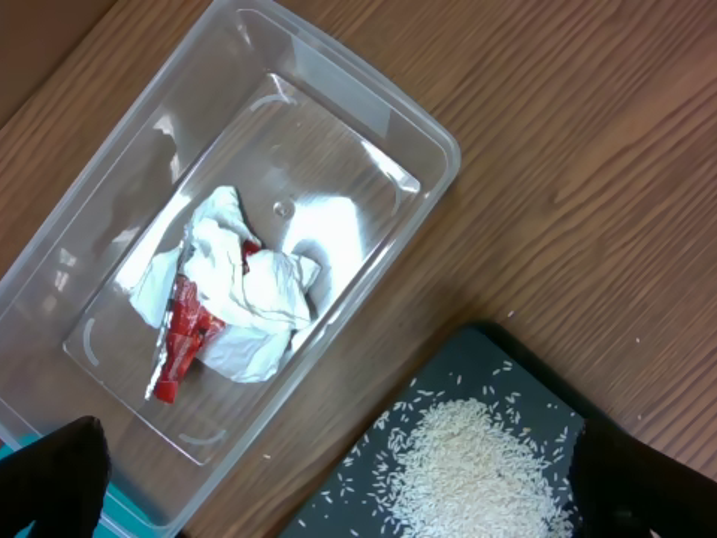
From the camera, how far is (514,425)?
374 mm

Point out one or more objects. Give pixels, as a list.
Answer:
- clear tub [41,305]

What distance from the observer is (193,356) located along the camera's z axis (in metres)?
0.358

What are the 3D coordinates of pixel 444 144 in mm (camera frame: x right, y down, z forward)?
(50, -73, 285)

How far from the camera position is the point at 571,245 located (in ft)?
1.248

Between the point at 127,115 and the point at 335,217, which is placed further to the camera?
the point at 335,217

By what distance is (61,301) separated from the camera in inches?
14.17

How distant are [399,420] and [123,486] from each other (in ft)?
0.766

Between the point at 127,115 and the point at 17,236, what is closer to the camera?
the point at 127,115

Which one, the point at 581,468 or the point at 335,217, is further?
the point at 335,217

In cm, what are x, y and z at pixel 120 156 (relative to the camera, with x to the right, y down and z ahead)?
(-15.3, -7.2, 30.3)

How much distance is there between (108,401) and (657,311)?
44.2 cm

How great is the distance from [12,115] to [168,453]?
31.4 centimetres

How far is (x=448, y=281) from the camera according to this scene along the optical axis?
1.258ft

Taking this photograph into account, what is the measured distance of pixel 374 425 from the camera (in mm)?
378

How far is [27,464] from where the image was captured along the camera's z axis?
7.1cm

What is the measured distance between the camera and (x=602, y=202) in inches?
14.95

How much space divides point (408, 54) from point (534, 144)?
12.2cm
